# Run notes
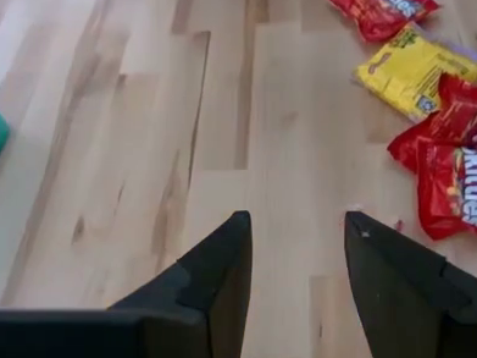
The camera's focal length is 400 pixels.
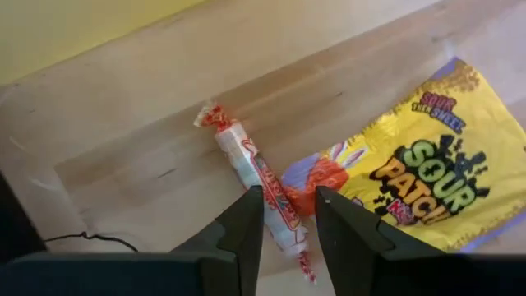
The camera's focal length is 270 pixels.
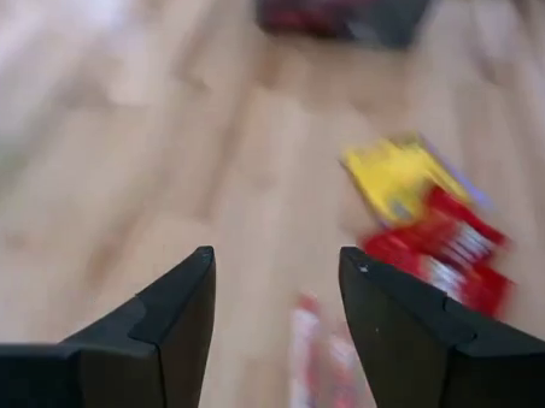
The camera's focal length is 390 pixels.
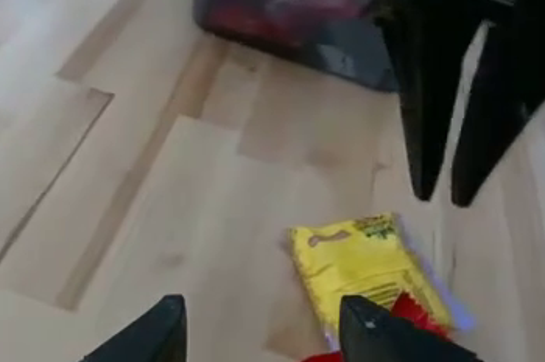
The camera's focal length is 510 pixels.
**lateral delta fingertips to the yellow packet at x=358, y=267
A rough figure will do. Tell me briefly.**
2 inches right or so.

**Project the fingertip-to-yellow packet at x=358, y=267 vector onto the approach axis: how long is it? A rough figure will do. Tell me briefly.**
About 5 inches.

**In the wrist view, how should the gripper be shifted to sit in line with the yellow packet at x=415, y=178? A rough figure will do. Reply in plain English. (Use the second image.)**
2 inches right and 0 inches up to line up with the yellow packet at x=415, y=178.

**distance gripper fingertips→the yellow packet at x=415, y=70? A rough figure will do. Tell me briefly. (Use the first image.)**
9 inches from the fingertips.

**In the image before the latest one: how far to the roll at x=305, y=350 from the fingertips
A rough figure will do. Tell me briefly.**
Distance is 5 inches.

